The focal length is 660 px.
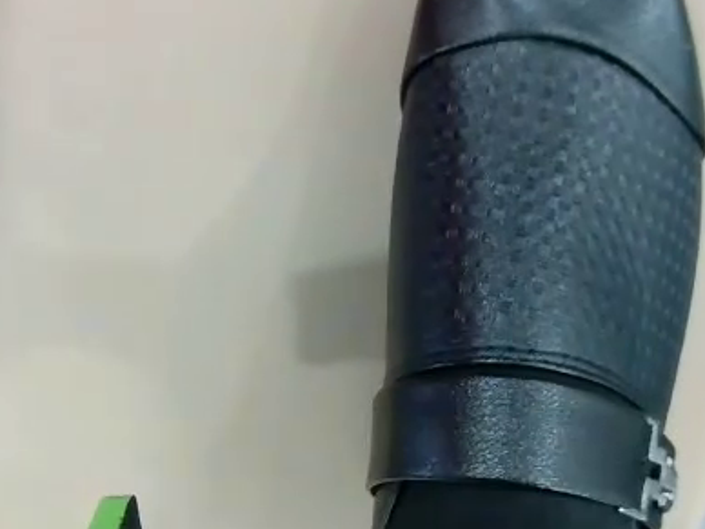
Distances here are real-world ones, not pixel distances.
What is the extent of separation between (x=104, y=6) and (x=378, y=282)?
5.08 inches

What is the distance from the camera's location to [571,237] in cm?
13.7

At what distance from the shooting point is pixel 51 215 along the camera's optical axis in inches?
8.67

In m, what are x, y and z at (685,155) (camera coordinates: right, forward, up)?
(0.085, 0.153, 0.029)

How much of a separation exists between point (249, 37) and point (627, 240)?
0.409ft

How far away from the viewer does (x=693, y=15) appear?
6.72 inches

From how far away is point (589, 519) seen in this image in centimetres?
12.2

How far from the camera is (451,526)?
122 mm

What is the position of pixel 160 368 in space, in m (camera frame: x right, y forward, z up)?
(-0.070, 0.231, -0.037)

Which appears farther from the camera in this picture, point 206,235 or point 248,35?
point 206,235

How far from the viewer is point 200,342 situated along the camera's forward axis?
22.6 centimetres

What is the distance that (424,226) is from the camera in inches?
5.88

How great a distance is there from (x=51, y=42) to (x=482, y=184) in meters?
0.156

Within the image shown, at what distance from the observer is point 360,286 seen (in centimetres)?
21.1

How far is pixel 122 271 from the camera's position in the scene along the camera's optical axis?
222 mm

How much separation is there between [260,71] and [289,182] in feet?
0.118

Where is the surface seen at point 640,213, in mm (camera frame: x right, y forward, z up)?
(67, 143, 13)

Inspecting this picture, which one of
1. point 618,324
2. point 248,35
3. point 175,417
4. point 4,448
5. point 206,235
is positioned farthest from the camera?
point 4,448

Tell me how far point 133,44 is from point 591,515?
188 millimetres

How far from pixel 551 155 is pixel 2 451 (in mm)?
257

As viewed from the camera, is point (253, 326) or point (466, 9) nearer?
point (466, 9)

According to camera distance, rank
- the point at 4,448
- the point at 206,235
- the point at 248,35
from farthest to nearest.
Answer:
the point at 4,448 → the point at 206,235 → the point at 248,35
